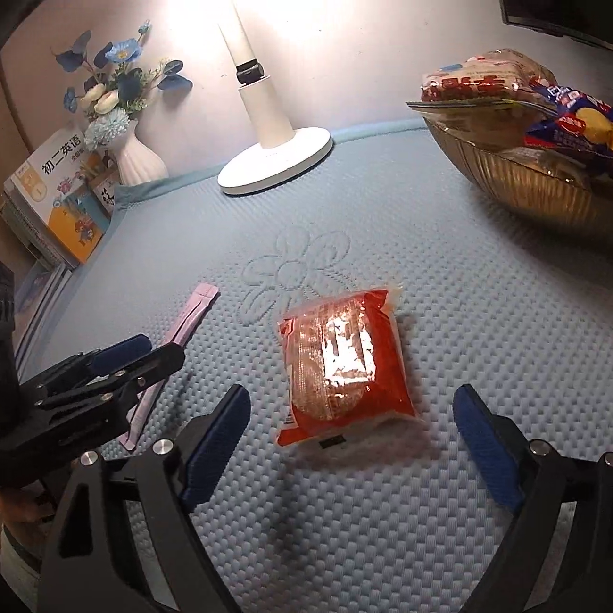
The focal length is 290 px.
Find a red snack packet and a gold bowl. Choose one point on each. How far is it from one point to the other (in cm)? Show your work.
Red snack packet: at (340, 345), depth ≈ 12.1 cm
Gold bowl: at (586, 220), depth ≈ 10.5 cm
Gap across the image ≈ 13.6 cm
Depth gap = 12.1 − 10.5 = 1.6 cm
Straight-line distance = √(gap across the image² + depth gap²) = √(13.6² + 1.6²) = 13.7 cm
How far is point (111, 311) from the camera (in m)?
0.248
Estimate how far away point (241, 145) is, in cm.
42.0
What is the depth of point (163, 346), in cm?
14.7
